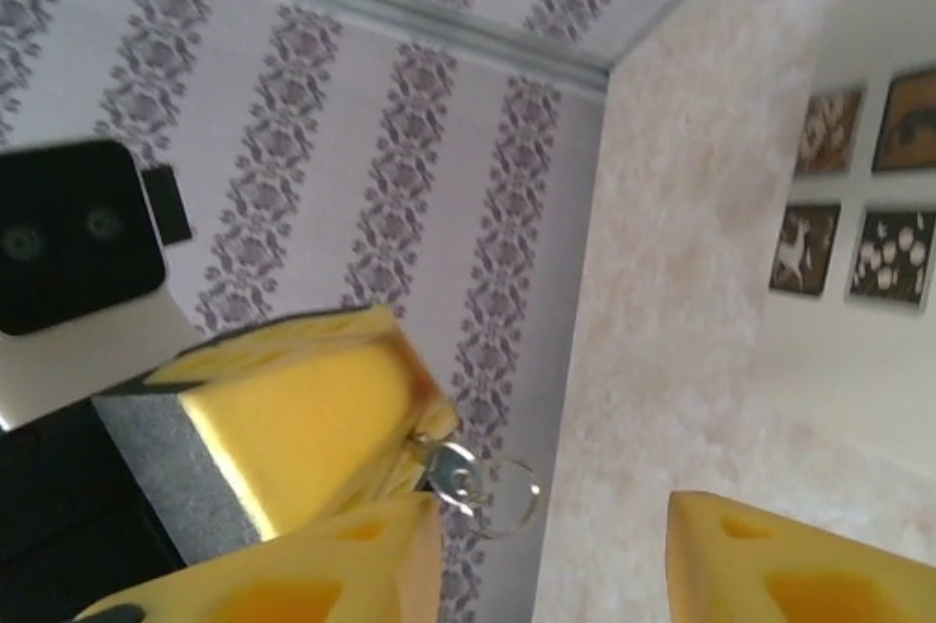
The key seen at (453, 473), relative to the gripper: left side or right side? Reply in plain English.
Answer: Left.
What is the projected distance from the fingertips to the key seen at (453, 473) along the approach direction? A rough figure will do. Reply in plain English.
Answer: Roughly 37 mm.
